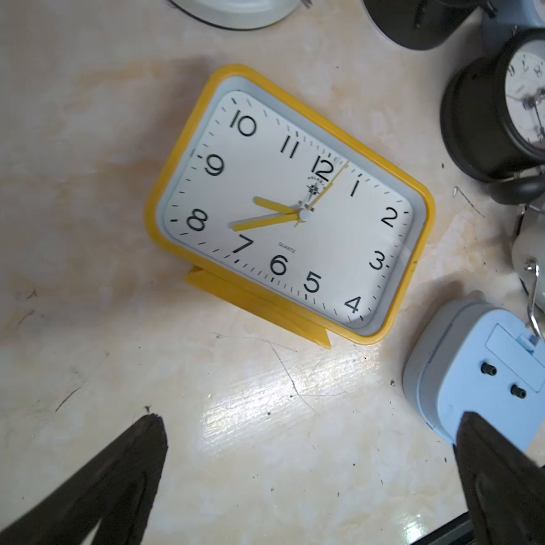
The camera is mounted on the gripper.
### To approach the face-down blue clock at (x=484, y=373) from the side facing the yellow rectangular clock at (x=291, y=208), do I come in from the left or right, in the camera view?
Left

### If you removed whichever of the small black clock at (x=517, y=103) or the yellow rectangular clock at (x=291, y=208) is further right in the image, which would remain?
The yellow rectangular clock

